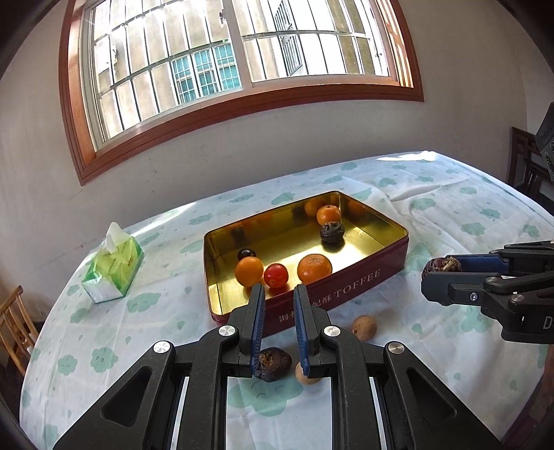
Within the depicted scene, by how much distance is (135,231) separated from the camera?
53.6 cm

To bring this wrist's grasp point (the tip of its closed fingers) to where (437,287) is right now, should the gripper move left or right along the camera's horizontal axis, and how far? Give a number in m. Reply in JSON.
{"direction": "right", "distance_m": 0.095}

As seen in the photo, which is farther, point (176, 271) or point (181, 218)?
point (181, 218)

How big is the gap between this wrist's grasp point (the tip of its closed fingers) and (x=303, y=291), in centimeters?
2.4

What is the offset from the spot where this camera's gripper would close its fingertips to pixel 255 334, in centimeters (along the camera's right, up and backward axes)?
(-0.9, -0.5, 5.1)

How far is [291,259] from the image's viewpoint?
0.988 ft

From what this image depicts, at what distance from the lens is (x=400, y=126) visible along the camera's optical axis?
2.350 ft

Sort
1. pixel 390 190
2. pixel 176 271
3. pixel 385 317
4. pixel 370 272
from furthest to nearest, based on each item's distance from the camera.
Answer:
1. pixel 390 190
2. pixel 176 271
3. pixel 370 272
4. pixel 385 317

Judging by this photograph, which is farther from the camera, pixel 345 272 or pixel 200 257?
pixel 200 257

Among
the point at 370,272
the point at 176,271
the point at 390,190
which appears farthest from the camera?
the point at 390,190

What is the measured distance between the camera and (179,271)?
0.328m

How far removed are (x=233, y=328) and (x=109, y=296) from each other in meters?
0.357

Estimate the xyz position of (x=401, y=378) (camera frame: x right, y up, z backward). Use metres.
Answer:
(0.041, -0.047, -0.049)

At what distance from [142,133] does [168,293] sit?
600 mm

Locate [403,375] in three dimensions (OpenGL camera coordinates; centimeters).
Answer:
(4.2, -4.7, -5.0)

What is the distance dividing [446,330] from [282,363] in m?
0.165

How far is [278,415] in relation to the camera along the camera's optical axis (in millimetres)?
127

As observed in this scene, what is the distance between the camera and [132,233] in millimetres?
529

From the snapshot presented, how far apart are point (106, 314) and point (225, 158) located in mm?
592

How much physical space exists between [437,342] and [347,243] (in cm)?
19.4

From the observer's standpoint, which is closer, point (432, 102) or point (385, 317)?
point (385, 317)

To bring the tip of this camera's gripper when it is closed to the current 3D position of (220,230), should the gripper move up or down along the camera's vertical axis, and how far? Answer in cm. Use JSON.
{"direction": "up", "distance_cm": 4.1}

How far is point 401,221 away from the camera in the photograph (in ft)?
1.008

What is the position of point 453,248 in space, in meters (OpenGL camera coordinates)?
(0.249, -0.020, -0.226)

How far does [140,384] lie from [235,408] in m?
0.132

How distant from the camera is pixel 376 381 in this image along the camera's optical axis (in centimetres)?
6.1

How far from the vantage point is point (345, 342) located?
2.81 inches
